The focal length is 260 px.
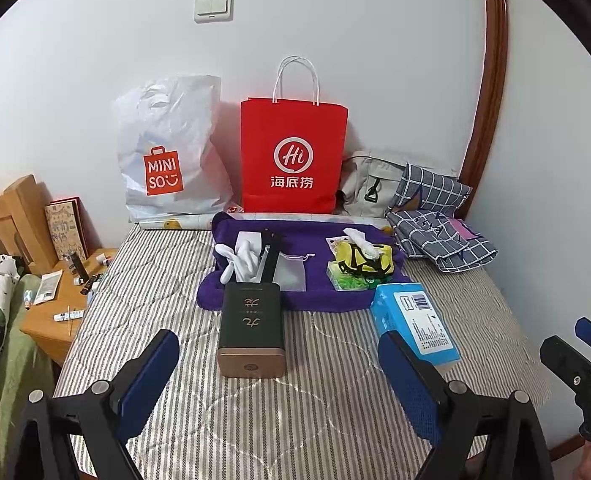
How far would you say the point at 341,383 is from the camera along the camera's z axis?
0.309 metres

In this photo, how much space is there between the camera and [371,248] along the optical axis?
17.39 inches

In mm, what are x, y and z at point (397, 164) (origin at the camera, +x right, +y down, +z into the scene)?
(251, -187, 584)

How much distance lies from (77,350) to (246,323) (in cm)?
29.6

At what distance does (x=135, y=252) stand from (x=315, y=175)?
0.435 m

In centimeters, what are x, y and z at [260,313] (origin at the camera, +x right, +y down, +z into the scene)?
(-4.5, 9.4, 31.9)

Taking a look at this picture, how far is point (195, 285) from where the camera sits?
1.403ft

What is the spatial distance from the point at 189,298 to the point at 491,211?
2.852 ft

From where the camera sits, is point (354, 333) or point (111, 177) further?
point (111, 177)

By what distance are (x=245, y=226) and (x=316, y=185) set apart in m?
0.194

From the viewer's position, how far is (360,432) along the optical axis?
9.95 inches

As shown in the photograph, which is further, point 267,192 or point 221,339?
point 267,192

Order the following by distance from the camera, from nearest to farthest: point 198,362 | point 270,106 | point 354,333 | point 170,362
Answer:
1. point 170,362
2. point 198,362
3. point 354,333
4. point 270,106

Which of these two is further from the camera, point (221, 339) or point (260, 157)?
point (260, 157)

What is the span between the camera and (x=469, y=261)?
51.8 cm

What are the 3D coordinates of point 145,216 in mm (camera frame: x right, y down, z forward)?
(-345, -59, 529)

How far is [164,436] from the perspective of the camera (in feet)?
0.705

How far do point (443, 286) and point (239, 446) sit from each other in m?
0.489

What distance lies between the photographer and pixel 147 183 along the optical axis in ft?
1.598

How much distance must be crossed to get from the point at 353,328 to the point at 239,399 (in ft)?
0.676

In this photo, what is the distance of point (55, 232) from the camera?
0.603 m

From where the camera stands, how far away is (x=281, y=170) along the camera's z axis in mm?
569

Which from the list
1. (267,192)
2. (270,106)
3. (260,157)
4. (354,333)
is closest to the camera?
(354,333)
